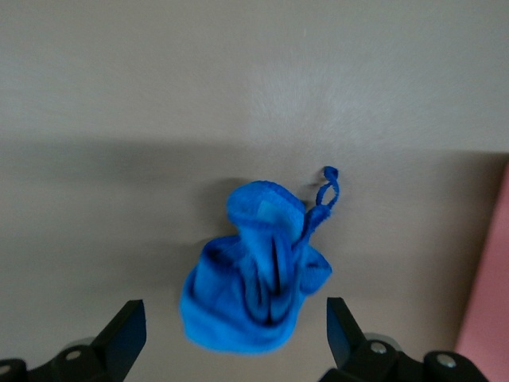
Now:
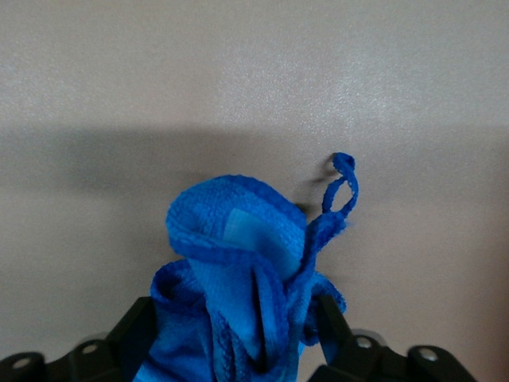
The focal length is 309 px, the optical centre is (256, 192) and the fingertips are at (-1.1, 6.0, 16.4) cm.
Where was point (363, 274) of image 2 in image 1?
[344, 249]
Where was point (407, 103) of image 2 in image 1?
[374, 134]
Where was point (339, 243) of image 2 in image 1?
[327, 226]
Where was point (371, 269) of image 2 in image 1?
[349, 246]
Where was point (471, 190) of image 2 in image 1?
[419, 193]
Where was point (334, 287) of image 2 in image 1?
[324, 258]
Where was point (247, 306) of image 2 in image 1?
[269, 258]
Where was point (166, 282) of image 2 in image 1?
[211, 251]
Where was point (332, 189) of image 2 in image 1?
[322, 190]
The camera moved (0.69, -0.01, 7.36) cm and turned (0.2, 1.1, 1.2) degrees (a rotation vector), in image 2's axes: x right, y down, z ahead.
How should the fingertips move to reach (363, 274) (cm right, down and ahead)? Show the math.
Match in image 1: (344, 249)
Lens distortion: small
Without the rotation = (344, 249) rotated by (-0.2, -1.1, -1.2) degrees = (339, 248)
Disparity in y = 248 - 274 = -26 px
Pixels from centre = 248 - 192 = 56 px
Depth = (focal length · move down - pixels from centre · move ahead) / disparity = (309 · (-0.01) - 56 · 7.36) / (-26) = (-3.09 - 412.16) / (-26) = -415.25 / (-26) = 16.0 cm
Right of the camera = (x - centre x) · depth / focal length = (363 - 256) · 16.0 / 309 = 5.5 cm
Down from the camera = (y - centre y) · depth / focal length = (274 - 192) · 16.0 / 309 = 4.2 cm
Offset = (right, down, depth) - fingertips = (5.5, 4.2, 16.0) - (-1.1, 6.0, 16.4) = (6.6, -1.8, -0.4) cm
Between the fingers? no
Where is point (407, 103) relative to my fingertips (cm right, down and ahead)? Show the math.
Match in image 1: (374, 134)
Lens distortion: small
Without the rotation = (374, 134) rotated by (-0.2, -1.1, -1.2) degrees = (366, 133)
Disparity in x = 366 - 407 = -41 px
Pixels from centre = 366 - 256 = 110 px
Depth = (focal length · move right - pixels from centre · move ahead) / disparity = (309 · 0.69 - 110 · 7.36) / (-41) = (213.21 - 809.6) / (-41) = -596.39 / (-41) = 14.5 cm
Right of the camera = (x - centre x) · depth / focal length = (407 - 256) · 14.5 / 309 = 7.1 cm
Down from the camera = (y - centre y) · depth / focal length = (103 - 192) · 14.5 / 309 = -4.2 cm
Offset = (right, down, depth) - fingertips = (7.1, -4.2, 14.5) - (-1.1, 6.0, 16.4) = (8.2, -10.2, -1.9) cm
Between the fingers? no
